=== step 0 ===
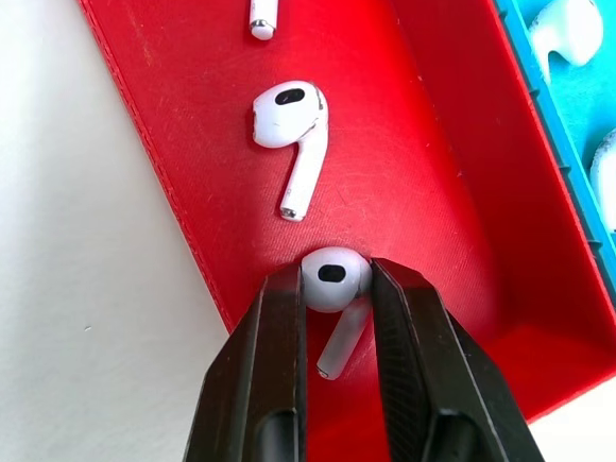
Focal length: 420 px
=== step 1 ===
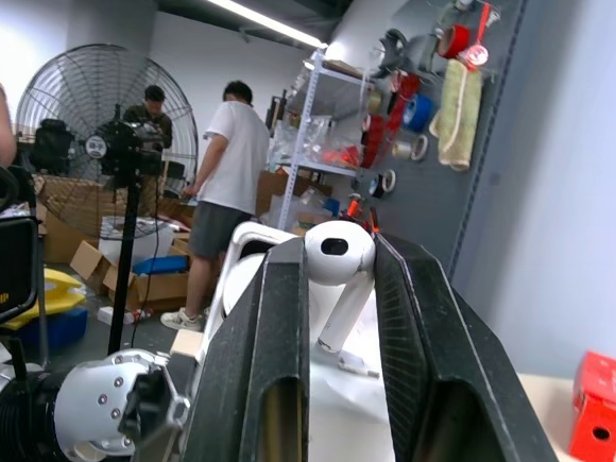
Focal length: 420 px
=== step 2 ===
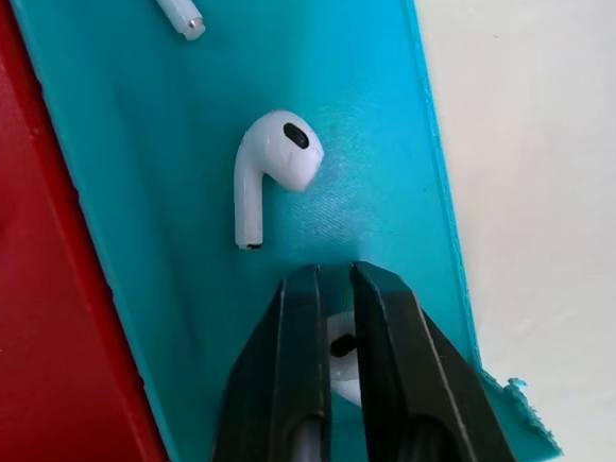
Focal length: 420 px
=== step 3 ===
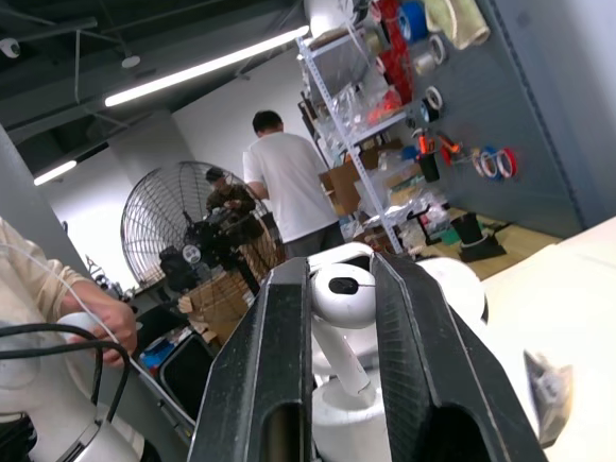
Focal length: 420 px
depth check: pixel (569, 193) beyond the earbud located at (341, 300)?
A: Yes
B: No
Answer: A
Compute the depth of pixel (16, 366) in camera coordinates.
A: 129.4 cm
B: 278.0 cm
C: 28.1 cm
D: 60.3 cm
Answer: C
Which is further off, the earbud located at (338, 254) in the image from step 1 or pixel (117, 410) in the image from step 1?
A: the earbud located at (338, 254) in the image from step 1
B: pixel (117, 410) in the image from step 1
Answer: B
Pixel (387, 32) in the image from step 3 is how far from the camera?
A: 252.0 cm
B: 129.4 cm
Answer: B
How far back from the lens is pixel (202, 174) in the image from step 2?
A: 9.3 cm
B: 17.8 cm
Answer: A
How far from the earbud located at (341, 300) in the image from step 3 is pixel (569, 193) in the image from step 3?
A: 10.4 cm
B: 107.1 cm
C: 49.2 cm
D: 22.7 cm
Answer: B
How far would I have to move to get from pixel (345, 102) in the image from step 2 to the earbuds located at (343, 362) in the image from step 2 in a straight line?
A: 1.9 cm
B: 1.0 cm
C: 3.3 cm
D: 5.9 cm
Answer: D
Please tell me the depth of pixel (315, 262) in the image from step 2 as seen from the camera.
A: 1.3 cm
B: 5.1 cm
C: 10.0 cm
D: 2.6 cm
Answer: C
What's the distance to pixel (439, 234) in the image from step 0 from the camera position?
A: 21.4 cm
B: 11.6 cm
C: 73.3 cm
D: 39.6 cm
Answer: B
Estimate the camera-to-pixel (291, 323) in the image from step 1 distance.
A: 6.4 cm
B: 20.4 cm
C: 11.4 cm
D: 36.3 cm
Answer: A
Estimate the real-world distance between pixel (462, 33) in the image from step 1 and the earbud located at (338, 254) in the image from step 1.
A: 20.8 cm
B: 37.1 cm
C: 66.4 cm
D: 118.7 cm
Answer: D
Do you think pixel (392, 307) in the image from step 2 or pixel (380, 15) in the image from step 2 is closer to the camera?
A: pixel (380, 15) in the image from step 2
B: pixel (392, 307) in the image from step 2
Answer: B
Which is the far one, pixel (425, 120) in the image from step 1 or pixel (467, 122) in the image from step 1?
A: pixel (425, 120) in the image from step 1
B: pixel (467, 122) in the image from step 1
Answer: A
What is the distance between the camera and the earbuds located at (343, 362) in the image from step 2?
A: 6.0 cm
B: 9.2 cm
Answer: B
